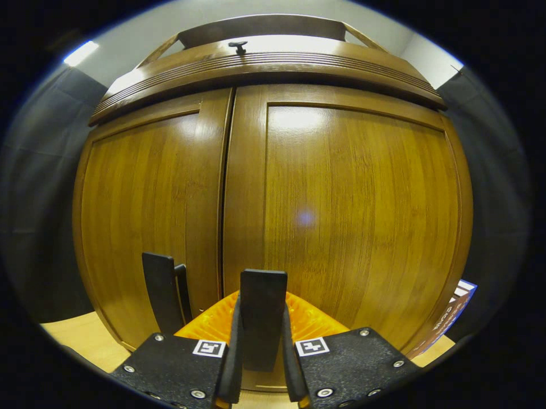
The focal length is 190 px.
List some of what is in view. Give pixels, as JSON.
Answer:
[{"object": "printed box", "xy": [450, 318]}]

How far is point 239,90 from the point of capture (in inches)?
6.05

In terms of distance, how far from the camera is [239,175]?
5.64 inches

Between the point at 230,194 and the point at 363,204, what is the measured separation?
0.11 m

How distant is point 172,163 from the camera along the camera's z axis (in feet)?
0.49

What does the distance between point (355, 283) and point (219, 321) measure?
0.12m

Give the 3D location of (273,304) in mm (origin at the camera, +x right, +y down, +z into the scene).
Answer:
(2, 74, 102)

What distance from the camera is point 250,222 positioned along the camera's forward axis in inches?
5.46

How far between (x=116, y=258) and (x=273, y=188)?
20.3 cm

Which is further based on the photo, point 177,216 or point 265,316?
point 177,216

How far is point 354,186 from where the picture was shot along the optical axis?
13.5 cm

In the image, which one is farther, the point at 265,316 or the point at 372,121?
the point at 372,121

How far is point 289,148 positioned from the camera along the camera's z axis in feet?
0.47

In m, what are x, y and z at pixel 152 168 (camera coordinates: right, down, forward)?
(-0.121, -0.043, 0.152)

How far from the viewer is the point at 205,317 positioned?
3.47 inches

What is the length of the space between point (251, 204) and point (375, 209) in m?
0.10

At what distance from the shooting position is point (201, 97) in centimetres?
15.5
